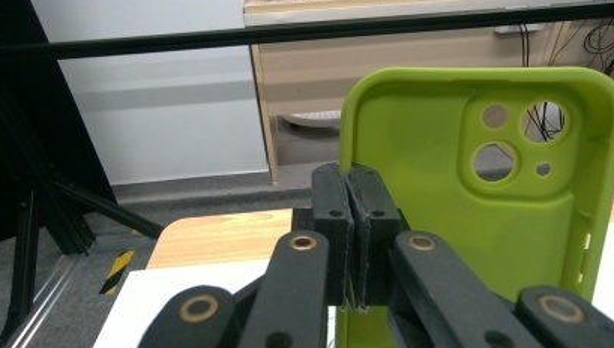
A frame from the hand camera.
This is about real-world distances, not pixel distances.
From pixel (195, 80) to pixel (54, 156) it is 0.54m.
The estimated depth of pixel (54, 156) from the camera is 1.10m.
The range from the camera to pixel (131, 174) is 1.44m.
Of pixel (314, 38) and pixel (242, 195), the camera is farther from pixel (242, 195).
